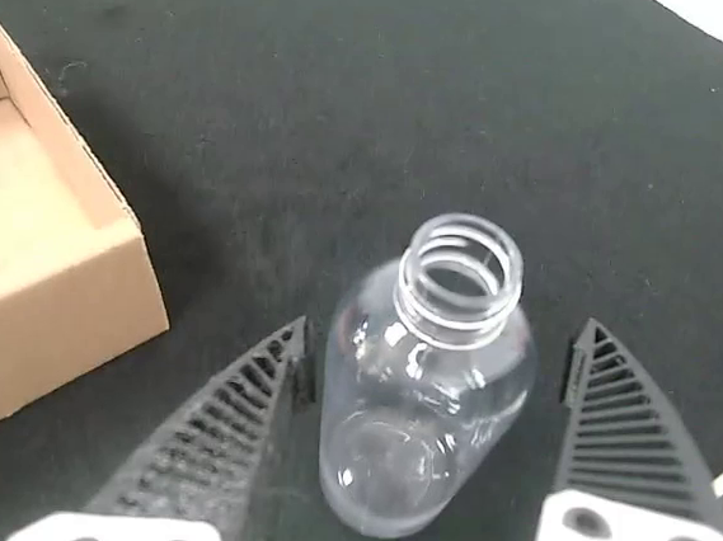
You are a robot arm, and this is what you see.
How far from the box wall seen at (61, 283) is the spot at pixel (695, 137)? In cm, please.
28.5 centimetres
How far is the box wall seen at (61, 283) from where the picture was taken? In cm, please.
14.9 centimetres
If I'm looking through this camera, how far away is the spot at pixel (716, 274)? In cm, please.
23.3 centimetres
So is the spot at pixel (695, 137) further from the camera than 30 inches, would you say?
No
